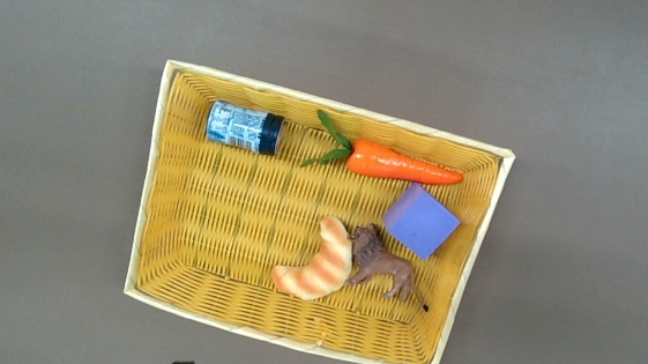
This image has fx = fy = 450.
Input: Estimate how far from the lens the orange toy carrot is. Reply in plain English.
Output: Its depth is about 20.3in.
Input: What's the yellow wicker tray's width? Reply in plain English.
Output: Somewhere near 14.9in.
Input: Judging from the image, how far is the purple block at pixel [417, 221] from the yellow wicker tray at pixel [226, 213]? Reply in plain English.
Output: I'd say 9.4in.
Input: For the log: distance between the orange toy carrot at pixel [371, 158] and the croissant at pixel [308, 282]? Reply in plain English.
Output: Approximately 6.7in.
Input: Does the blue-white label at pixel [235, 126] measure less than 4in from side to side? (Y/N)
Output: Y
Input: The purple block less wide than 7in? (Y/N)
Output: Y
